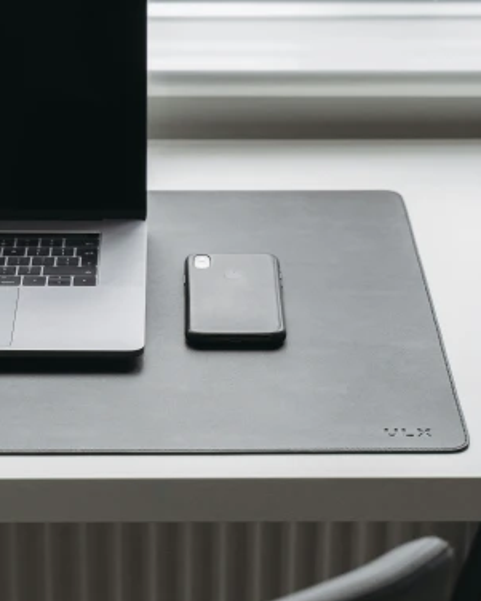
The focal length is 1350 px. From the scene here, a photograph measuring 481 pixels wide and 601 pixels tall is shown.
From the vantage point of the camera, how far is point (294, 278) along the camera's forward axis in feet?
3.97

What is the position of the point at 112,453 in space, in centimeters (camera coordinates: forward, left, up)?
(97, 9, -11)

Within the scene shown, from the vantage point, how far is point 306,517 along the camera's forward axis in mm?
973

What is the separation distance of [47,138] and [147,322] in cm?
21

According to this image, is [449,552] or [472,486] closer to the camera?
[449,552]

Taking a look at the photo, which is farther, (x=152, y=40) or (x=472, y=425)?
(x=152, y=40)

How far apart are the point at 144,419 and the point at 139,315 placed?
13cm

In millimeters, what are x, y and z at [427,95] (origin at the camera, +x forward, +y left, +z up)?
(1566, -216, 238)

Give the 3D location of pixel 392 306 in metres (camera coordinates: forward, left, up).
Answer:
(1.17, -0.13, 0.00)

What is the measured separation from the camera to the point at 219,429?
100cm

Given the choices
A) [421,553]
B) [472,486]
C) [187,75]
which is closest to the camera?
[421,553]

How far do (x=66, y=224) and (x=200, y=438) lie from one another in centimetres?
33

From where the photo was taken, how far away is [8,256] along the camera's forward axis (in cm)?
119

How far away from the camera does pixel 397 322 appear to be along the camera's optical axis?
1.15m

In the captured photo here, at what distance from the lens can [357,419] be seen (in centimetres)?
102

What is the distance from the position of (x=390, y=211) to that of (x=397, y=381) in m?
0.30

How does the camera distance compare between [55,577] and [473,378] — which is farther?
[55,577]

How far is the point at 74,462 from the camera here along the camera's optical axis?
3.15ft

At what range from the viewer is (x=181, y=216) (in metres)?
1.31

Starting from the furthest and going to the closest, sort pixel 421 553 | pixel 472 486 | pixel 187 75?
pixel 187 75 > pixel 472 486 > pixel 421 553

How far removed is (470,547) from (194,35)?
675 millimetres

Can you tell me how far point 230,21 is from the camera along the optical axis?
160cm

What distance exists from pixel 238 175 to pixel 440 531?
490 mm
